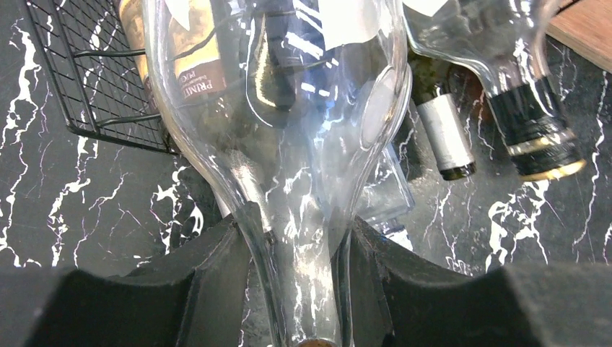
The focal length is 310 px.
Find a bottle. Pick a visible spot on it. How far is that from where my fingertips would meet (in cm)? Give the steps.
Where the fingertips would meet: pixel (295, 213), depth ≈ 14.9 cm
Bottle: pixel (432, 97), depth ≈ 25.1 cm
Forward = object depth - fingertip depth = 25.1 - 14.9 = 10.2 cm
Right of the fingertips ≈ 10.9 cm
Down from the fingertips ≈ -8.2 cm
Distance = √(forward² + right² + down²) = √(10.2² + 10.9² + (-8.2)²) = 17.0 cm
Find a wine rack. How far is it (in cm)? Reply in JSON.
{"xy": [66, 48], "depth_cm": 16.5}
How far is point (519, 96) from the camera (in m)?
0.15
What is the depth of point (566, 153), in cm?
15.0
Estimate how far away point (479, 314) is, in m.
0.04
